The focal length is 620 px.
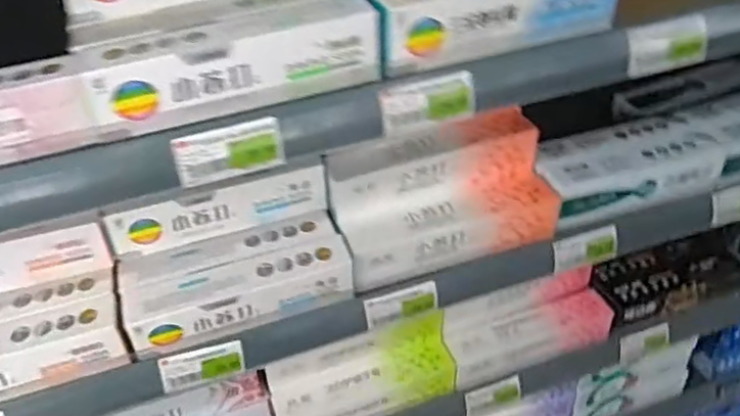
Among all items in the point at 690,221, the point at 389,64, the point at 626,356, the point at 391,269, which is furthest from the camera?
the point at 626,356

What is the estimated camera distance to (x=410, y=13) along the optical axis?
476 mm

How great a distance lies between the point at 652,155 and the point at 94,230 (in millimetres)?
603

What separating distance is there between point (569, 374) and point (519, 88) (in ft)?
1.717

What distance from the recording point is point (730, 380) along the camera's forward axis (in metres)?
1.184

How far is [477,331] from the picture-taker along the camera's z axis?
0.857 meters

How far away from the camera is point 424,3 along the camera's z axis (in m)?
0.480

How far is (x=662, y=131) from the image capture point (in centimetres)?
76.3

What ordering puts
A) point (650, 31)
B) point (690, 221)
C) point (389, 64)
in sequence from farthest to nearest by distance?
point (690, 221), point (650, 31), point (389, 64)

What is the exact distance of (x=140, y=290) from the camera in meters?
0.589

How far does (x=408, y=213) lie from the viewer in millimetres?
666

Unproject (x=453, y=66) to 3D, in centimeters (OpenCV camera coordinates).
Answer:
(6.8, -11.9, 51.9)

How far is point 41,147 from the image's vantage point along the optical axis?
0.430m

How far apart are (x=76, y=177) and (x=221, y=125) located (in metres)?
0.114

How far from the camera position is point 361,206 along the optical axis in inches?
25.37

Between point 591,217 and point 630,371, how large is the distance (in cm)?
40.1

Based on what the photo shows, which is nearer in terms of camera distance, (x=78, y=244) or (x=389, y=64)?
(x=389, y=64)

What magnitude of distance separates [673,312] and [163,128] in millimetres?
770

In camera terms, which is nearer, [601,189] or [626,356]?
[601,189]

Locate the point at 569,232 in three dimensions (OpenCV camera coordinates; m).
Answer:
(0.222, 0.025, 0.729)

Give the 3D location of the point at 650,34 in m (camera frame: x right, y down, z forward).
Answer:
(0.250, -0.157, 0.570)

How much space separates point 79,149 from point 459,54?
12.11 inches
